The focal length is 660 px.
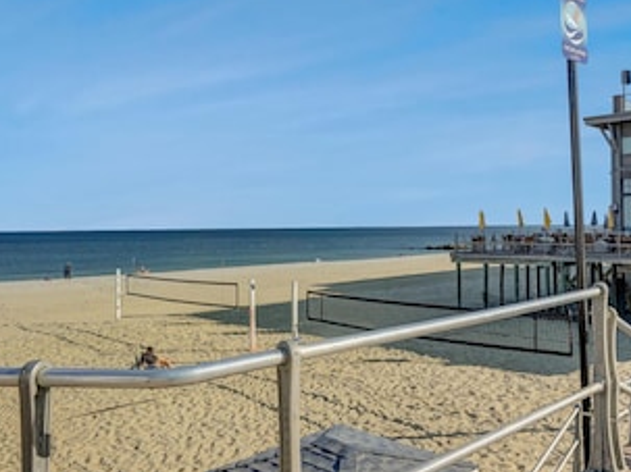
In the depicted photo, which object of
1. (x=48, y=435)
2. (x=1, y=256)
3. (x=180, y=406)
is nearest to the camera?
(x=48, y=435)

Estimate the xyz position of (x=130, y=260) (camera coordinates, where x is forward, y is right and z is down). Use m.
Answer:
(75.24, -19.08, 2.59)

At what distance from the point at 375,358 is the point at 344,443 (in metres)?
11.8

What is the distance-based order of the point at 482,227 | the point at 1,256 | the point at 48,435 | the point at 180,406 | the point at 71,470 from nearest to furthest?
the point at 48,435 → the point at 71,470 → the point at 180,406 → the point at 482,227 → the point at 1,256

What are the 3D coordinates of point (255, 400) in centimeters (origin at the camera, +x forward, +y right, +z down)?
(1273, -103, 304)

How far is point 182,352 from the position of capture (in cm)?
1849

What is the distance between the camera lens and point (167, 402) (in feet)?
42.9

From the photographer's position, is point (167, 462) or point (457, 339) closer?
point (167, 462)

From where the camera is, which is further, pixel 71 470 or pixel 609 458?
pixel 71 470

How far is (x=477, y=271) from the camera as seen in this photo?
45.7 meters

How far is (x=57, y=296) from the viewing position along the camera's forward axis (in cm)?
3777

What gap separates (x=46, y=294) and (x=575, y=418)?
3887 centimetres

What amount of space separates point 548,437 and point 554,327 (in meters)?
11.5

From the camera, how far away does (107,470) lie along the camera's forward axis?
9.79 m

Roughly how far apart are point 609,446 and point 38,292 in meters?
40.8

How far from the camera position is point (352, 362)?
15.9 m

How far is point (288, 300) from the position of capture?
32218mm

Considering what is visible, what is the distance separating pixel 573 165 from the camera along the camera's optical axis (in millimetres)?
4362

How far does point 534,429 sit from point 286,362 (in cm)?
948

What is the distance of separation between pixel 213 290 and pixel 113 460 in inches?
1125

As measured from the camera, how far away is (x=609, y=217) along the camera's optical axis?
24943 mm

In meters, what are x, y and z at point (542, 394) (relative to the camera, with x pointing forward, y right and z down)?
(12.32, 4.40, 3.08)

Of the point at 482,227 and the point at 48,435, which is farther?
the point at 482,227
